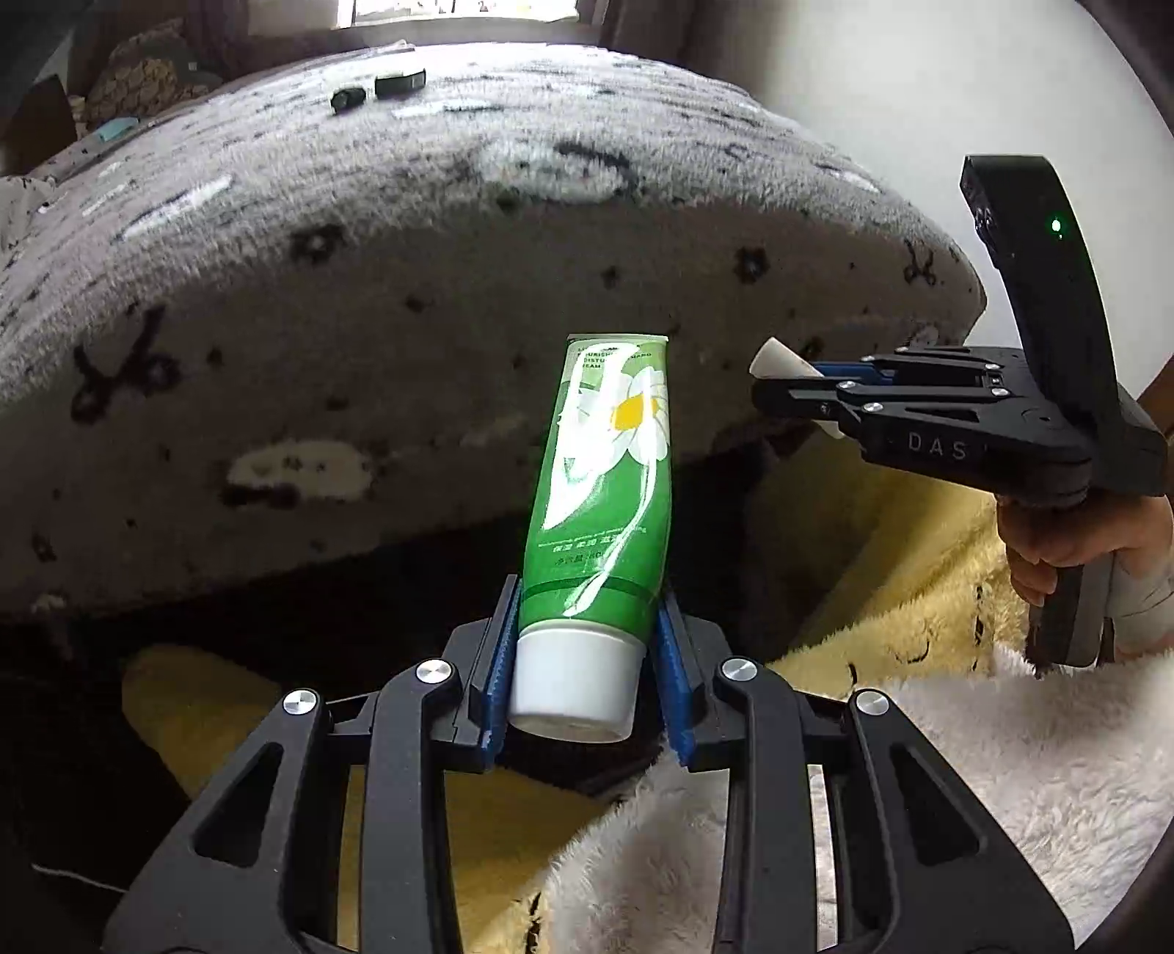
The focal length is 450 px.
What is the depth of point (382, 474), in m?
0.24
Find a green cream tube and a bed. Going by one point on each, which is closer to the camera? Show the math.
Green cream tube: at (606, 478), depth ≈ 12.1 cm
Bed: at (367, 257), depth ≈ 17.3 cm
Comparison: 12.1 < 17.3
Answer: green cream tube
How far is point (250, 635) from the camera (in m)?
0.41
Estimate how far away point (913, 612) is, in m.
0.21
